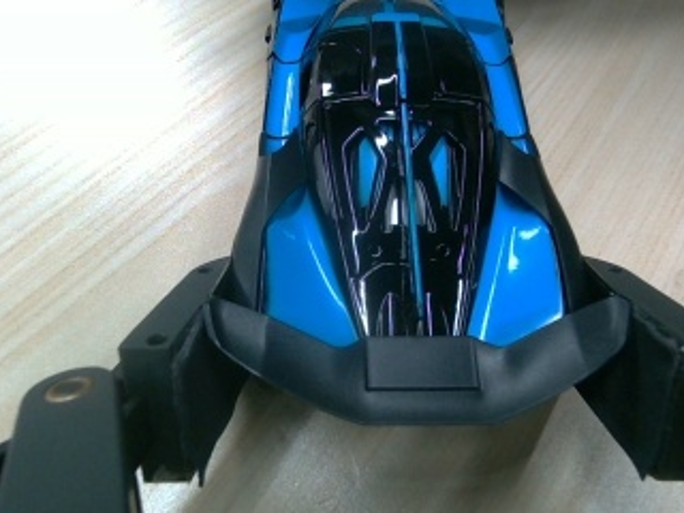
Depth comparison of the spot at pixel 125,257 and the spot at pixel 52,20: the farther is the spot at pixel 52,20.
Of the spot at pixel 259,349 and the spot at pixel 591,161, the one with the larger depth is the spot at pixel 591,161.
The distance from the camera to the spot at pixel 291,469 is 0.096 m.
Taking depth into account, the spot at pixel 125,257 and the spot at pixel 240,140 are 0.047 m apart.
